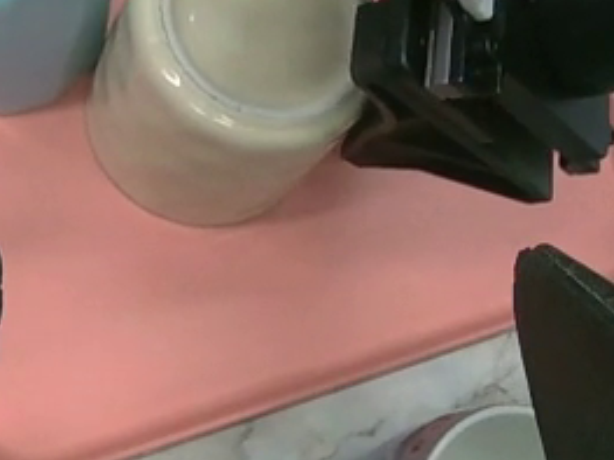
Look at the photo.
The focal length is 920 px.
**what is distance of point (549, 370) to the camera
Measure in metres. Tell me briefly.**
I'd estimate 0.134 metres.

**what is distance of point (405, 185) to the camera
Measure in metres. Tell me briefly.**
I'd estimate 0.380 metres.

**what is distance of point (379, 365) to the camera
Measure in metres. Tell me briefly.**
I'd estimate 0.352 metres.

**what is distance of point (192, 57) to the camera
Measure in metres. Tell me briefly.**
I'd estimate 0.273 metres.

